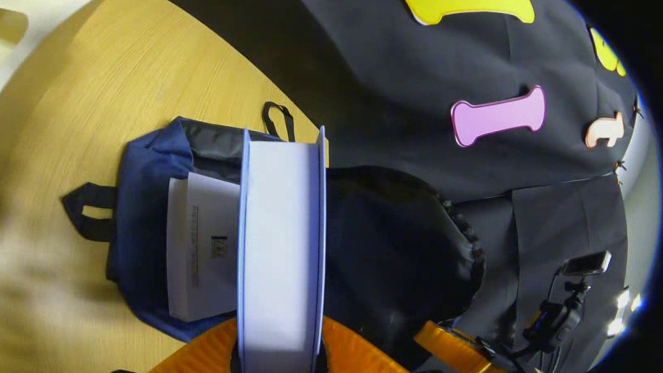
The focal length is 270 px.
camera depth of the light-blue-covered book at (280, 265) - 4 in
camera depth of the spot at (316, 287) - 4 in
